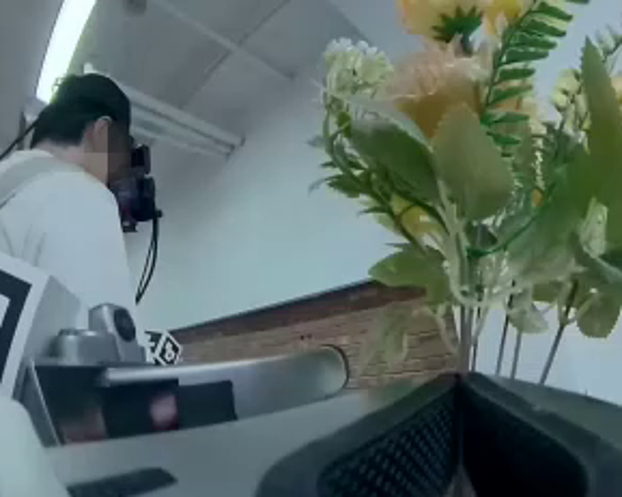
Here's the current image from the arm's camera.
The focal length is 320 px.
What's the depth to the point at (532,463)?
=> 5.6 cm
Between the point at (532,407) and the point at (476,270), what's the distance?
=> 5.0 cm
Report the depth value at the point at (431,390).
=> 8.7 cm
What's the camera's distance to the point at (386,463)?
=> 6.8 cm
